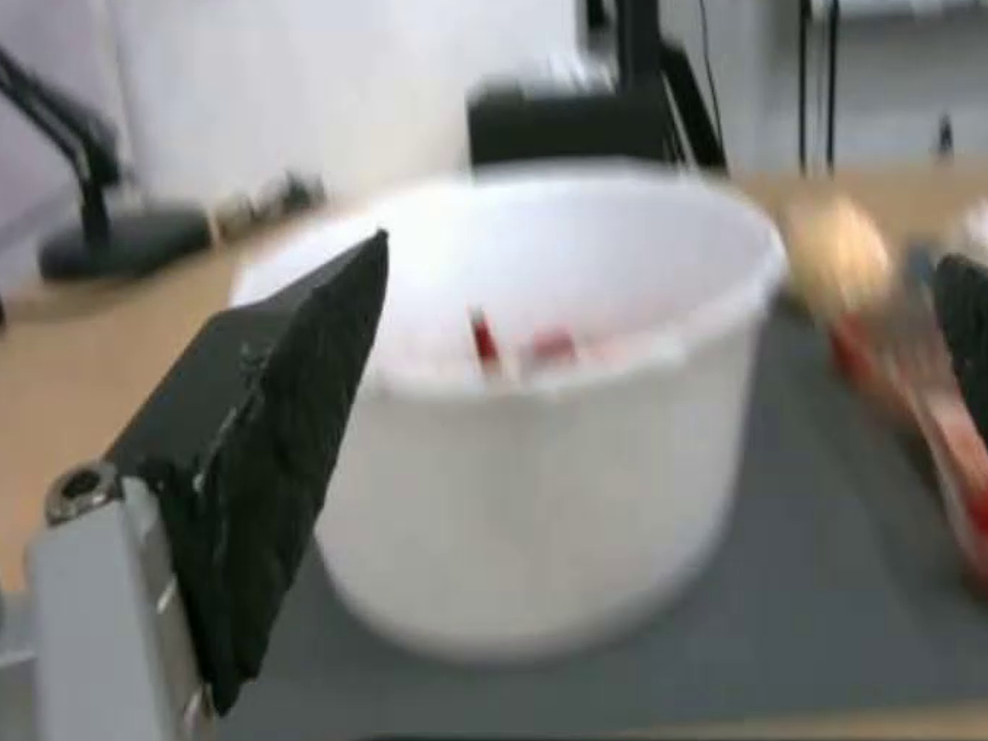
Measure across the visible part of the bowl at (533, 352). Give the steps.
True size ≈ 22.7 cm
Edge pixels: (472, 177), (629, 623)
Size in pixels = √((629 − 472)² + (623 − 177)²) = 473 px
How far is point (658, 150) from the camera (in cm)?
72.1
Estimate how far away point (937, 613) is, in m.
0.26
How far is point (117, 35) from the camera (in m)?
0.81
